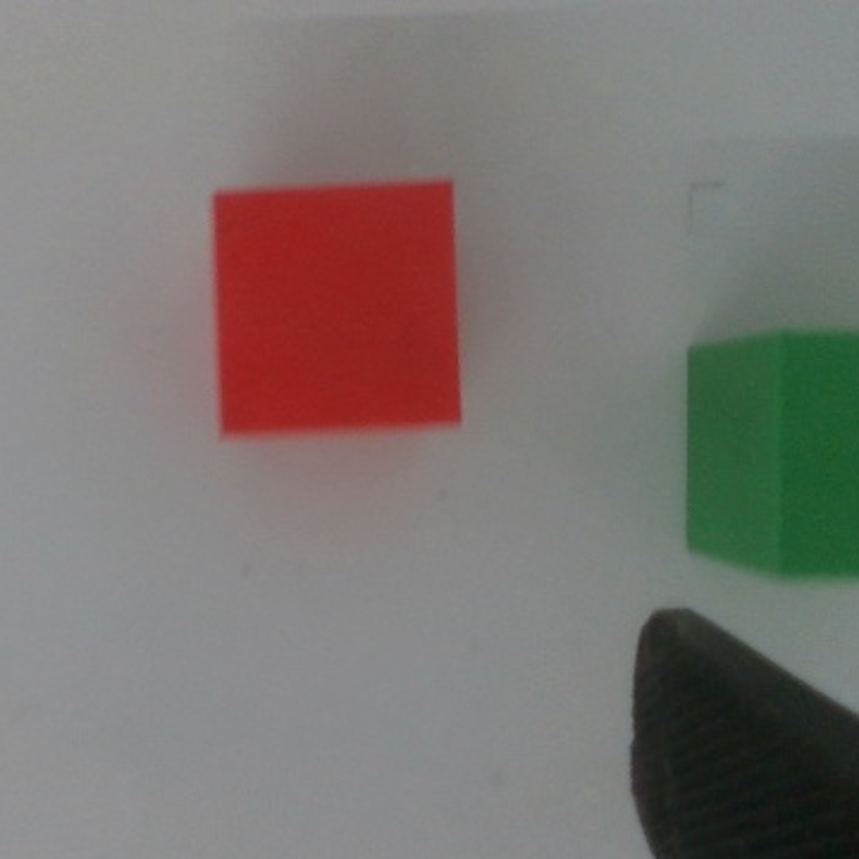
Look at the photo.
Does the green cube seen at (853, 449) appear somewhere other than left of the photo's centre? yes
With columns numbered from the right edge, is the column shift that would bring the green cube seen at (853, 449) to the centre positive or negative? positive
